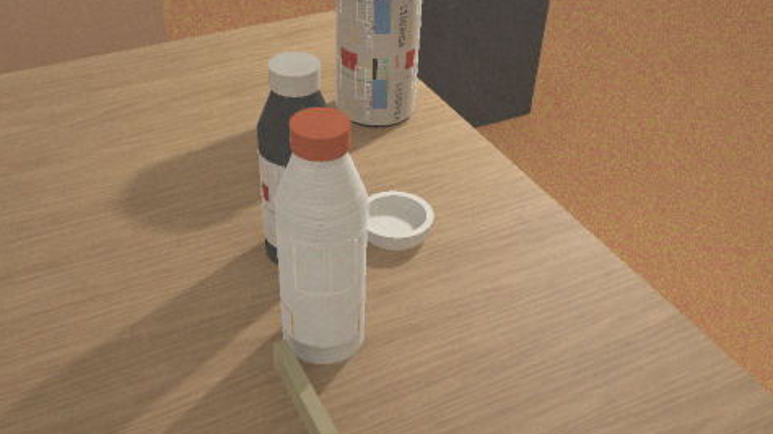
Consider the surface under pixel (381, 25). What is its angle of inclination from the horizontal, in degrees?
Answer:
90
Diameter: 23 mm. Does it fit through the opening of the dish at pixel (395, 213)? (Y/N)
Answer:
Y.
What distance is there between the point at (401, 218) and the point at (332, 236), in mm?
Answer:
170
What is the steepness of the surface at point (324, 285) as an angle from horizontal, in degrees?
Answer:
90
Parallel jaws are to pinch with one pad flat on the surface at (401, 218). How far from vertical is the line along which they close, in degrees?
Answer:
1
